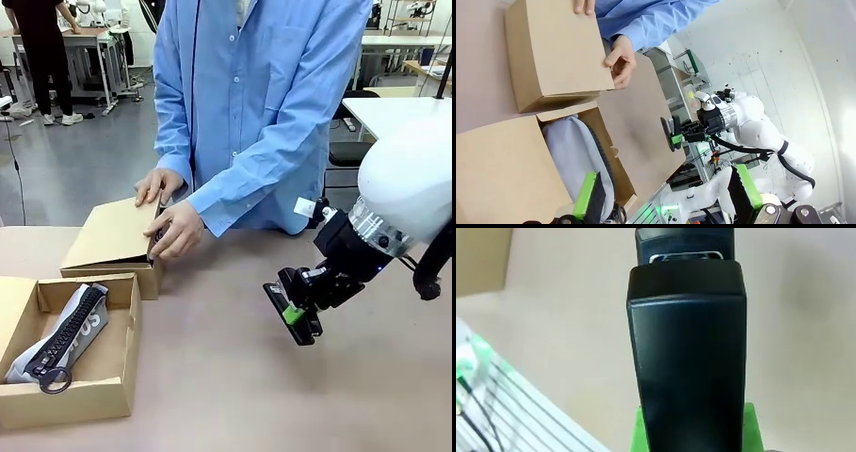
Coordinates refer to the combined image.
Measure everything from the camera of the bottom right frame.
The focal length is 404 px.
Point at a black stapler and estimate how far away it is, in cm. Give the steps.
Pixel: (686, 324)
Endpoints: (636, 375), (745, 375)
Size in the image = 745 − 636 = 109 px
Actual size ≈ 2.8 cm
Depth = focal length × actual size / size in the image = 404 × 2.8 / 109 = 10.4 cm
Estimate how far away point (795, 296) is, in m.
0.24
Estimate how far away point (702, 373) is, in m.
0.10
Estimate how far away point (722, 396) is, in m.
0.10
